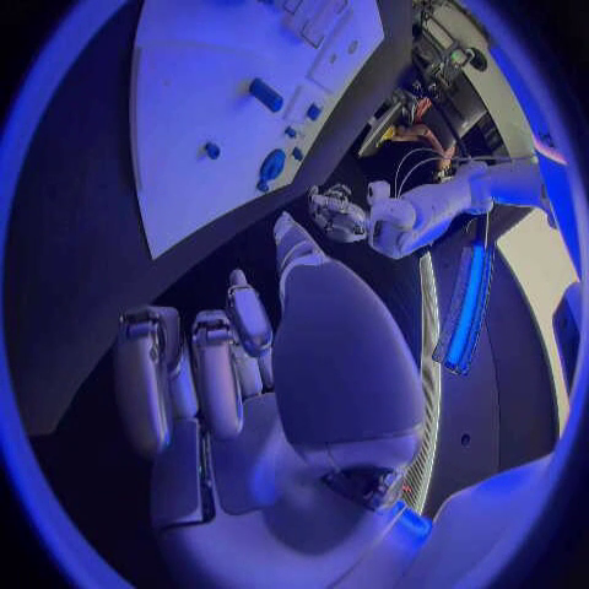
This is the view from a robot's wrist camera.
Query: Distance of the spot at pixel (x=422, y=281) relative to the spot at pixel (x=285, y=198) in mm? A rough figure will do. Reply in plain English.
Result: It comes to 2353 millimetres.
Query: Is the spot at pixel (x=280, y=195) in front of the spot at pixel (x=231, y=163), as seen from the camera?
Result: No
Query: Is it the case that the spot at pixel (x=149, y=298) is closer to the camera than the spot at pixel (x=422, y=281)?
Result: Yes
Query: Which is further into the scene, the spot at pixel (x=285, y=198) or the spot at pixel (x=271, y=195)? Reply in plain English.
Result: It would be the spot at pixel (x=285, y=198).
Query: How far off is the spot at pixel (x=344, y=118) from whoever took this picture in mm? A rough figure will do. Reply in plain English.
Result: 336 millimetres or so.
